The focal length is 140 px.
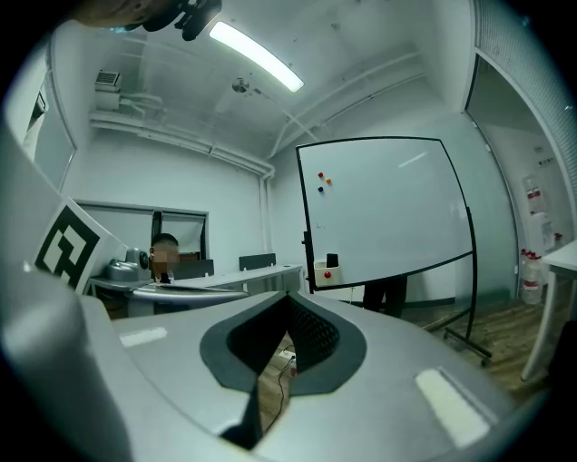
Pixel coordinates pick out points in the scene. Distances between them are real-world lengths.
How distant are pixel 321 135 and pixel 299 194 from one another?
3.877ft

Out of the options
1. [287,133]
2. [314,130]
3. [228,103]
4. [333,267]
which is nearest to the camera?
[333,267]

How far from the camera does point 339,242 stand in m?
0.708

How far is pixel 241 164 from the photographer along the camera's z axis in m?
2.360

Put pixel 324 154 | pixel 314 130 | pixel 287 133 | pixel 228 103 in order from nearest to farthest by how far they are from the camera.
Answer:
pixel 324 154, pixel 228 103, pixel 314 130, pixel 287 133

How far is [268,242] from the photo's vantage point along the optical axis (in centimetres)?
284.3

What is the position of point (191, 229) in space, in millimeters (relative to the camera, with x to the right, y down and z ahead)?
(-1604, -18, 2011)

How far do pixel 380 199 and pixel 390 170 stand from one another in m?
0.217

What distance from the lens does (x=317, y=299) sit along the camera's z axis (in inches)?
3.53

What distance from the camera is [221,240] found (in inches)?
86.58

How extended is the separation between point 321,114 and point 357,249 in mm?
2415

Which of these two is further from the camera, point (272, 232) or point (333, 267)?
point (272, 232)

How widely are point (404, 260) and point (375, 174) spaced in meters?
0.524

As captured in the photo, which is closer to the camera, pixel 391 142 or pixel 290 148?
pixel 391 142

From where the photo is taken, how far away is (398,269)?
0.625 meters

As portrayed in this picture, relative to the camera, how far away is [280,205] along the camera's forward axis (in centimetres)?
286.2

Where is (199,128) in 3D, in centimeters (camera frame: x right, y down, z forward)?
(-154.7, -174.9, 176.4)

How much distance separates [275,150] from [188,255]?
2.549m

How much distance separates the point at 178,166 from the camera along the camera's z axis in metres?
1.693

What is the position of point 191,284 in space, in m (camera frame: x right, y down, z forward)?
(-1.096, 0.618, 1.329)

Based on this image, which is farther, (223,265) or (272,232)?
(272,232)

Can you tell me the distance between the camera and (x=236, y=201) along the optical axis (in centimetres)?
245.5

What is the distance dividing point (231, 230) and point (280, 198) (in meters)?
1.204
